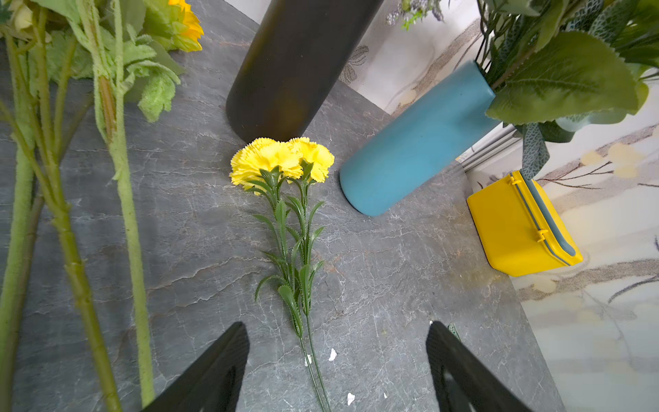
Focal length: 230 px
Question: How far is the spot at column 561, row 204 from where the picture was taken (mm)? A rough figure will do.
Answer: About 628 mm

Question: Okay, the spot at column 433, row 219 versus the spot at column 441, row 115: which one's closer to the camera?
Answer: The spot at column 441, row 115

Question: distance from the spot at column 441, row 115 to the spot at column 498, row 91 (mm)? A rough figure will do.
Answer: About 51 mm

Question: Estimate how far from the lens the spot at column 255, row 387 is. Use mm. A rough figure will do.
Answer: About 184 mm

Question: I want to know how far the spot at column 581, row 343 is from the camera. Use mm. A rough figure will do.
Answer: About 546 mm

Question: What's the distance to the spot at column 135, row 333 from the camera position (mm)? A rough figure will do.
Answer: About 157 mm

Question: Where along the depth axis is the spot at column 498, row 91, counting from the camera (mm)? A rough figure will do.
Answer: About 217 mm

